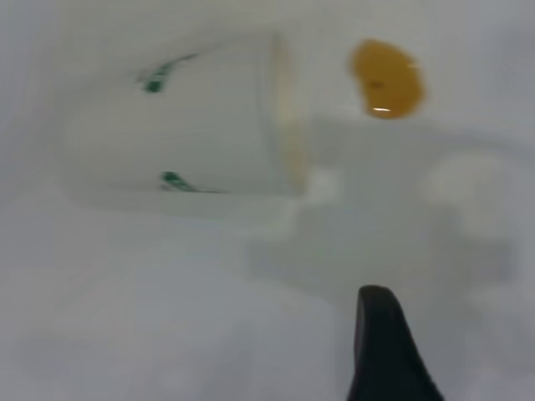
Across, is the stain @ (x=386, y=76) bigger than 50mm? No.
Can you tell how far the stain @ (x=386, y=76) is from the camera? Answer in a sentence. The stain @ (x=386, y=76) sits 32.3cm from the camera.
